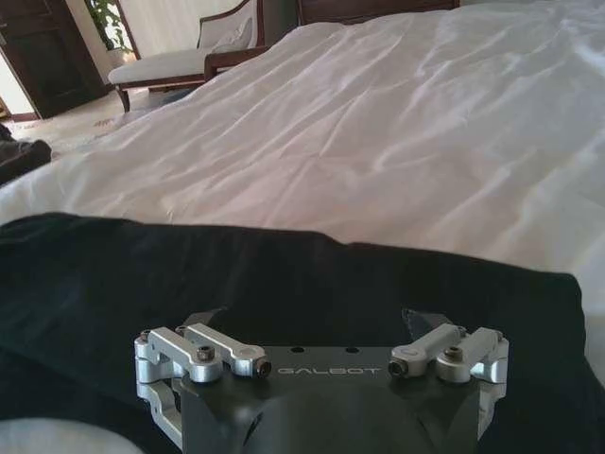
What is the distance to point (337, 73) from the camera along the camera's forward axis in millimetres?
799

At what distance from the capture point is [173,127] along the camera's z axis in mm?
693

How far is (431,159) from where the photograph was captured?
1.422 feet

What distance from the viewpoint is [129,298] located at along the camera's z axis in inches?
11.98

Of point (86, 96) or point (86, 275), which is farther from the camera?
point (86, 96)

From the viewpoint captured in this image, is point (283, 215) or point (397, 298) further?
point (283, 215)

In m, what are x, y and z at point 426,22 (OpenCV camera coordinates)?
(0.405, -0.661, 1.165)

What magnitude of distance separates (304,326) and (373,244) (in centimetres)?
8.4

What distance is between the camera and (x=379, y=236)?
338 mm

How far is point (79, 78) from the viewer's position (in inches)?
168.44

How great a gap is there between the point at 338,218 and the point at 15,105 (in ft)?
15.99

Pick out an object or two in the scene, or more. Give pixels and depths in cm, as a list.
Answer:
- shirt (114,274): 32.9 cm

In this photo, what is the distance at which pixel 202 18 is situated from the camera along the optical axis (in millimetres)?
3565

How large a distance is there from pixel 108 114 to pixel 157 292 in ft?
13.21

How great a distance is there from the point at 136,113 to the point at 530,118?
365.9cm

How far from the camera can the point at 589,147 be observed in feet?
1.34

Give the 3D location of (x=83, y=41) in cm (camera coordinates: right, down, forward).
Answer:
(-246.2, -217.9, 421.2)

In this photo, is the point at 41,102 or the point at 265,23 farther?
the point at 41,102
